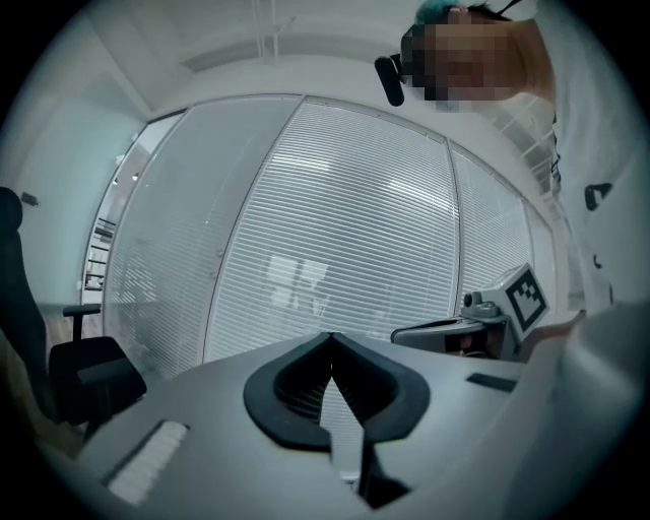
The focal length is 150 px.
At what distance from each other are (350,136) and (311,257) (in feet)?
2.461

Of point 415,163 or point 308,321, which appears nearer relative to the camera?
point 308,321

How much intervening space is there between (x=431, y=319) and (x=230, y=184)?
3.864 ft

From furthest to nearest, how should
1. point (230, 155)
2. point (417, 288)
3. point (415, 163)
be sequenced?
1. point (415, 163)
2. point (230, 155)
3. point (417, 288)

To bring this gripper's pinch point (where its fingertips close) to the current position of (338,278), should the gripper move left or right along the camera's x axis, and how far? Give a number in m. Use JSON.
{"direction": "right", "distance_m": 0.043}

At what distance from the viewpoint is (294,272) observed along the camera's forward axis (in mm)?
613

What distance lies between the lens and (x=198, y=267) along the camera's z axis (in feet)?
1.900

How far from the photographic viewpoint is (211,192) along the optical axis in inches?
25.30

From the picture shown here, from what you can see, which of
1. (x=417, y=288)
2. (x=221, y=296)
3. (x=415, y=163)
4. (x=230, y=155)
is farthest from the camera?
(x=415, y=163)

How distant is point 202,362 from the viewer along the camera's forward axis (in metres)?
0.499

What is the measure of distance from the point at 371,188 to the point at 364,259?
358 millimetres

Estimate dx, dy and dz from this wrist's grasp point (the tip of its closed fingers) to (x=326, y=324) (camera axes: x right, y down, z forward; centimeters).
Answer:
(-0.6, 21.0, 47.5)

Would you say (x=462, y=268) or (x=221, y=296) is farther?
(x=462, y=268)

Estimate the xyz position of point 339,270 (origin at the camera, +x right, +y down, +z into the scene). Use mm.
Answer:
(56, 48, 623)

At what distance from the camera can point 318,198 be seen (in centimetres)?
67.0

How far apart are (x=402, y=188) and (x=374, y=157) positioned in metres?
0.231

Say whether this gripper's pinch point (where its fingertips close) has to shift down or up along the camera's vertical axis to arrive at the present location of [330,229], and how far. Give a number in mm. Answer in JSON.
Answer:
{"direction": "up", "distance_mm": 183}

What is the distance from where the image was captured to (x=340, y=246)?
2.098ft

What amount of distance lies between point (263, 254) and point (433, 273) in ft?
2.557

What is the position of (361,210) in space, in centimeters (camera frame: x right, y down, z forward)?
(15.9, -22.1, 67.1)

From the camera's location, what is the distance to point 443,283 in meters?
0.636

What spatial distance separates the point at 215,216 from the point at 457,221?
4.161 ft

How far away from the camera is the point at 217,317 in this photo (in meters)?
0.563

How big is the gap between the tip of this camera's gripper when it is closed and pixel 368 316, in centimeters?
54.7

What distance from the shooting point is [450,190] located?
73.0cm

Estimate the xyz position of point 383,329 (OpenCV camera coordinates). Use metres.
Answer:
(0.242, 0.299, 0.591)

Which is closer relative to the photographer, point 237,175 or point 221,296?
point 221,296
